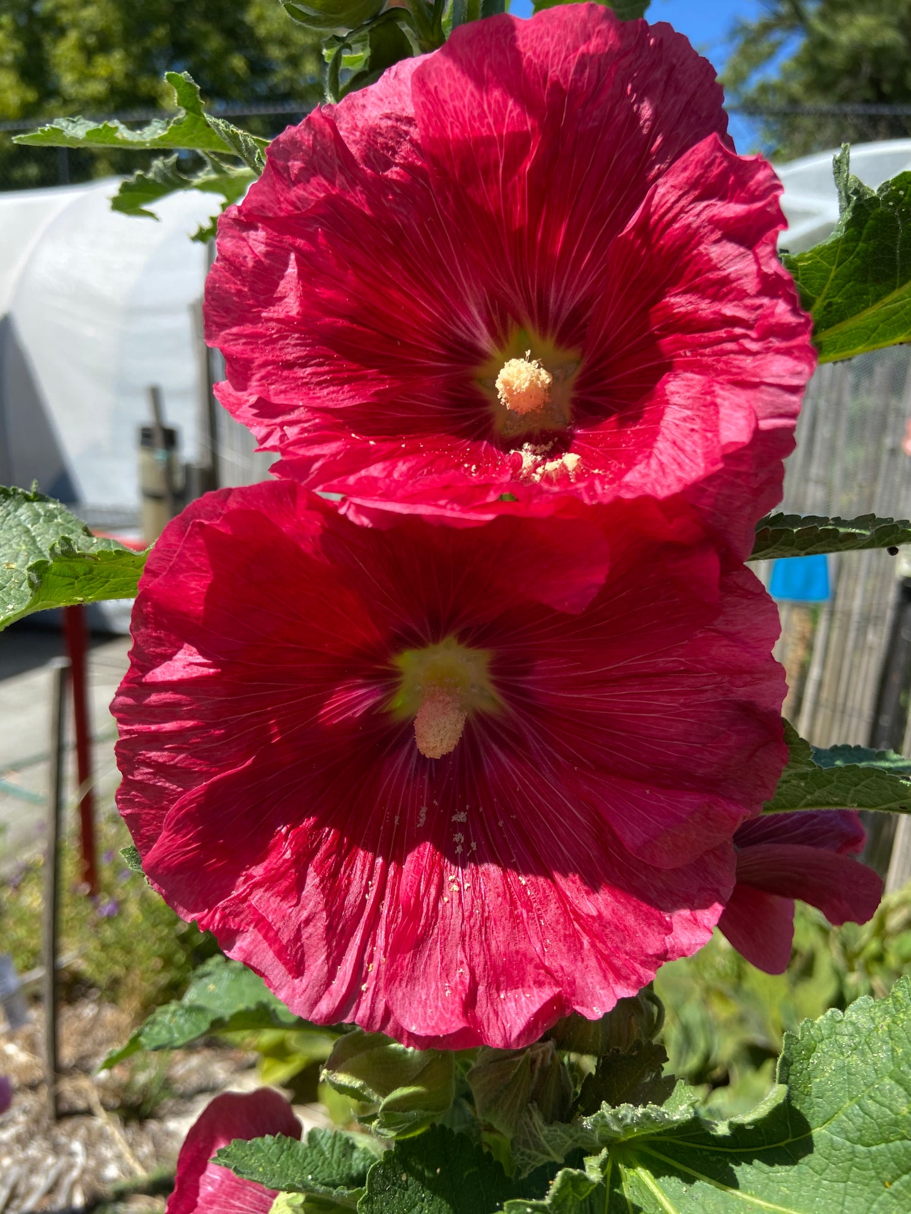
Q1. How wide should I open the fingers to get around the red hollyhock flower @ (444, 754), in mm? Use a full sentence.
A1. The real width of the red hollyhock flower @ (444, 754) is roughly 104 mm.

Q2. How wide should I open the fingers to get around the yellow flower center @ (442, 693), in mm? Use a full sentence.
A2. The real width of the yellow flower center @ (442, 693) is roughly 17 mm.

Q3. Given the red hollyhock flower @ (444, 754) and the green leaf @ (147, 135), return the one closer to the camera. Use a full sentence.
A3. Of the red hollyhock flower @ (444, 754) and the green leaf @ (147, 135), the one in front from the camera's view is the red hollyhock flower.

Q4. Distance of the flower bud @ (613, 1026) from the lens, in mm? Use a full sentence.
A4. The image puts the flower bud @ (613, 1026) at a depth of 262 mm.

